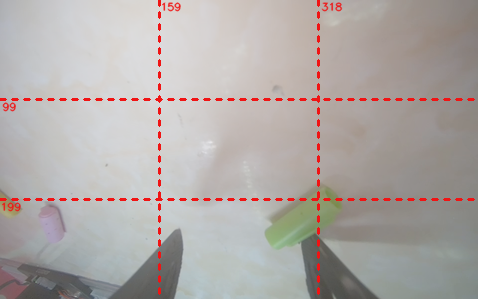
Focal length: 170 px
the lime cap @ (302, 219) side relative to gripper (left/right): Right.
